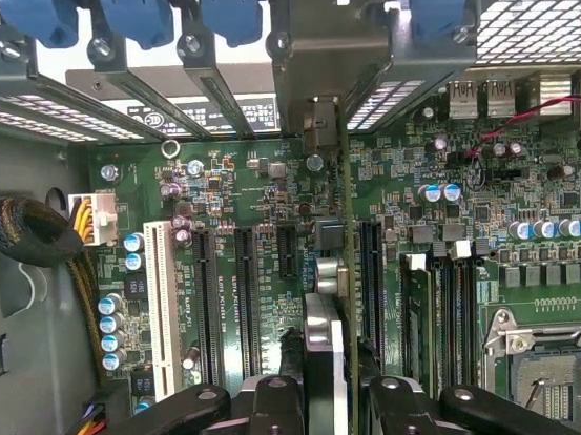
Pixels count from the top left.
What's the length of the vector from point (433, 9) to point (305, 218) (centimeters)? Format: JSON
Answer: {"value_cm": 13.0}
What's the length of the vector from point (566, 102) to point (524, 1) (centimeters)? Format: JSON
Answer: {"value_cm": 8.7}
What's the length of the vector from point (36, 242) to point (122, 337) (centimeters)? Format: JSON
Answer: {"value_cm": 7.5}
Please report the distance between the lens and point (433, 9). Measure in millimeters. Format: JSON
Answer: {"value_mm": 83}
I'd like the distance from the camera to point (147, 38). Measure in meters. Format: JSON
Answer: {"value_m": 0.087}
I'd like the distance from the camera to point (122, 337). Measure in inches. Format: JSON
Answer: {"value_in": 8.0}
